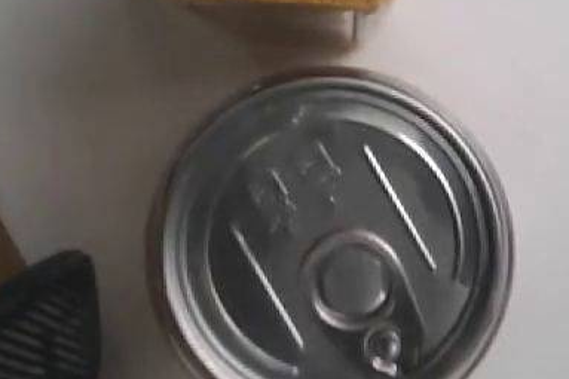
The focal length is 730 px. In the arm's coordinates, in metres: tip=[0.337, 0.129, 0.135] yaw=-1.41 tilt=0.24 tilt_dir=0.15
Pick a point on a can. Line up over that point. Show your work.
Can: at (330, 243)
Where the gripper would land: (347, 288)
Error right in the image ≈ -0.003 m
Error up in the image ≈ 0.010 m
Image right, in the arm's axes = (cos(yaw), sin(yaw)) = (cos(-1.41), sin(-1.41)) = (0.160, -0.987)
Image up, in the arm's axes = (-sin(yaw), cos(yaw)) = (0.987, 0.160)
Move = error right * image right + error up * image up = -0.003 * (0.160, -0.987) + 0.010 * (0.987, 0.160) = (0.009, 0.005) m
Goal = tip + move = (0.337, 0.129) + (0.009, 0.005) = (0.346, 0.134) m
Length of the move = sqrt(0.009^2 + 0.005^2) = 0.010 m
Lined up before the move (within 0.02 m)? 0.010 < 0.02, so yes
